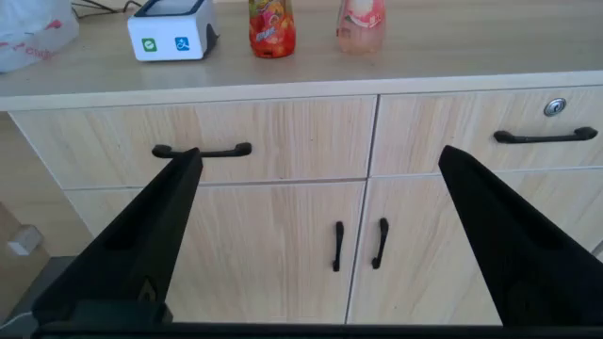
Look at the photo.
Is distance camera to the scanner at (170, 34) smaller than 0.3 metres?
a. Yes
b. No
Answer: b
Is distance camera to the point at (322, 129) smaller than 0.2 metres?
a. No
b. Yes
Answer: a
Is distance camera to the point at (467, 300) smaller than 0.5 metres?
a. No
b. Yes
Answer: a
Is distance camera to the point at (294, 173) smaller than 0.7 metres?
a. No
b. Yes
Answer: b
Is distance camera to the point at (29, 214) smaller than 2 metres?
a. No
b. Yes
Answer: b
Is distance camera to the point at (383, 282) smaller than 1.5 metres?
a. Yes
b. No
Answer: a
